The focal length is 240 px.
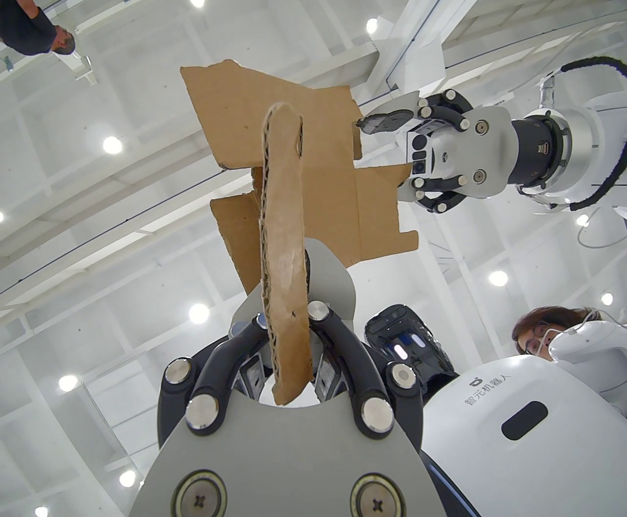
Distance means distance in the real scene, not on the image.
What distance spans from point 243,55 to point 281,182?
14.429 ft

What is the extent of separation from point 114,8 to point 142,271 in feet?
12.027

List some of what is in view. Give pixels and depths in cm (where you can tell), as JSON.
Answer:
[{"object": "cardboard strip", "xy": [286, 255], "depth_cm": 8.0}, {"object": "carton", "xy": [295, 147]}]

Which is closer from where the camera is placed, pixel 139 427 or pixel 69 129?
pixel 69 129

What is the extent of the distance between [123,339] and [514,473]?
5.326 m

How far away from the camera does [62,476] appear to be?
12.678 ft

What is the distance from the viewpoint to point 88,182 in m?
3.170

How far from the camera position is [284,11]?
325.8 centimetres

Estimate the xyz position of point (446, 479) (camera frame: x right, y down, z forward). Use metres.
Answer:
(0.205, 0.310, 0.289)

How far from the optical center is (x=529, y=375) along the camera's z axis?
0.308 metres

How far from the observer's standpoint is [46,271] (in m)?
3.578

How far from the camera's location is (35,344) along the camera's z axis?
4.096 metres

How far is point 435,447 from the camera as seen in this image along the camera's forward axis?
32.1 cm

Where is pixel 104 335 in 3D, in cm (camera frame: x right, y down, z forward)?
(-350.1, 151.8, 419.9)

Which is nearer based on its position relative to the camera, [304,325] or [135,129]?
[304,325]

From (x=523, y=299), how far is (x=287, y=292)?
5.693 meters

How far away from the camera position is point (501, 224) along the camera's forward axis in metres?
3.754

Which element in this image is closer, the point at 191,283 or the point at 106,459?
the point at 191,283
